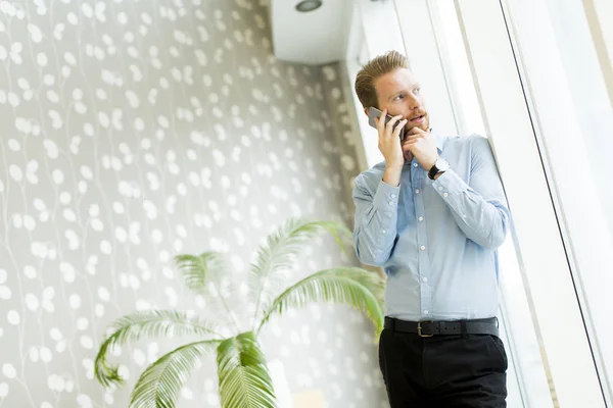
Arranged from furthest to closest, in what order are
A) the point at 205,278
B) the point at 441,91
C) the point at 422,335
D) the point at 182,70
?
the point at 182,70, the point at 205,278, the point at 441,91, the point at 422,335

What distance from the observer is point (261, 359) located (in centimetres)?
319

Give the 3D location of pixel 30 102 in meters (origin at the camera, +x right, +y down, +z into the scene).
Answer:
(-1.64, -0.60, 3.92)

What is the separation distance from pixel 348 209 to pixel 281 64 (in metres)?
1.15

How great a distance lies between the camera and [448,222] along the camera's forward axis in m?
1.78

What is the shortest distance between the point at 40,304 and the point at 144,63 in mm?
1670

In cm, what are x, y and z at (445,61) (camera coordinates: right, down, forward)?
(62, -63, 293)

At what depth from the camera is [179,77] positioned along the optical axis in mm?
4391

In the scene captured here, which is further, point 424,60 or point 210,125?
point 210,125

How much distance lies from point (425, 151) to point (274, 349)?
2.70 meters

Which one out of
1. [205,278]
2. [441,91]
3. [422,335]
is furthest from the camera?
[205,278]

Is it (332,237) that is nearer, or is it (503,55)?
(503,55)

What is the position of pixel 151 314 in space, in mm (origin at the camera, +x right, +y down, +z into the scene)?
(-858, 614, 3654)

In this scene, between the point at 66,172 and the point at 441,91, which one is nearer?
the point at 441,91

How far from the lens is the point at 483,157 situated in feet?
6.05

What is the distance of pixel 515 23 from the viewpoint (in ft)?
6.47

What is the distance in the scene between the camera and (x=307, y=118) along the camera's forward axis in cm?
470

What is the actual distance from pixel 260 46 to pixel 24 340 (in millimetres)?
2499

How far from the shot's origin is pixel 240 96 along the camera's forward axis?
14.9ft

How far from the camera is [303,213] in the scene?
450cm

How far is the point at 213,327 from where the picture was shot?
13.2ft

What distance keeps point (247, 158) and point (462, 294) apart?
114 inches

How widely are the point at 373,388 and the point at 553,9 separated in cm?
313
